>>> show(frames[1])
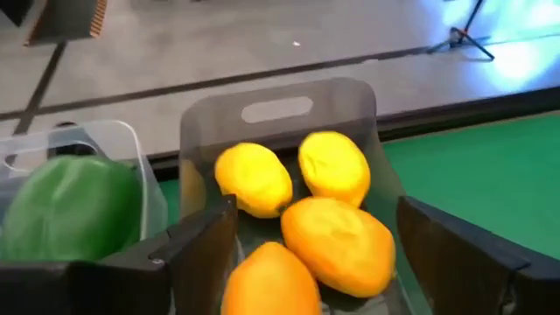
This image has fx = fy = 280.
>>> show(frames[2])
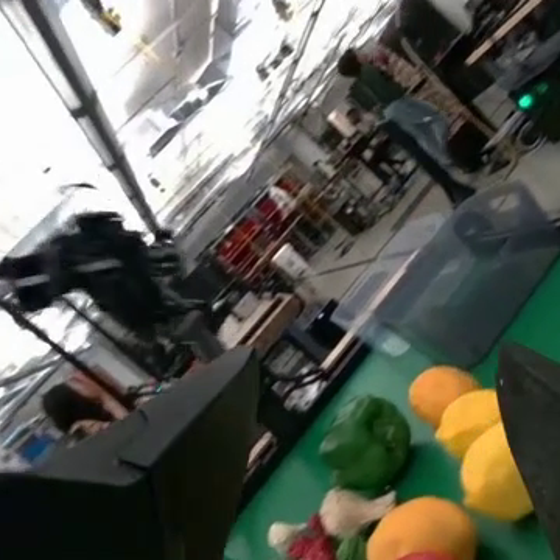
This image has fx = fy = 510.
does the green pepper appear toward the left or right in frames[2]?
right
